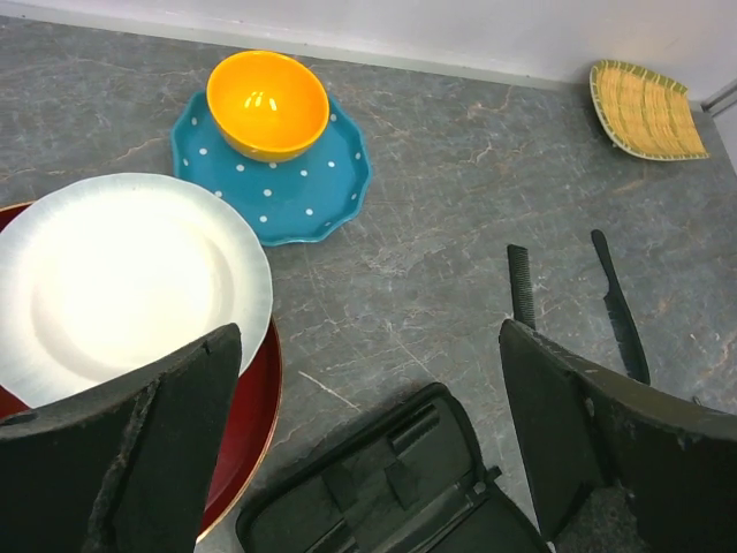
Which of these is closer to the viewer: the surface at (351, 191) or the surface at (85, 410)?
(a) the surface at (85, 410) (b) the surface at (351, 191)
(a)
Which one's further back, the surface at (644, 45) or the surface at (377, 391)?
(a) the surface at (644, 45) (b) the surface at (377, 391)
(a)
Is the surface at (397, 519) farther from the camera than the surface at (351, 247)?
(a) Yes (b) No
(b)
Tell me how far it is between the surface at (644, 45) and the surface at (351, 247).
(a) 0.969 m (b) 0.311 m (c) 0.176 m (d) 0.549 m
(d)
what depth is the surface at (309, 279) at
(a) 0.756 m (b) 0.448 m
(b)
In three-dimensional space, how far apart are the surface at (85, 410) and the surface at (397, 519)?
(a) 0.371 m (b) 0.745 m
(a)
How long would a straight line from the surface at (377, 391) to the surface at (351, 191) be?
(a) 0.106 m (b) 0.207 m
(b)
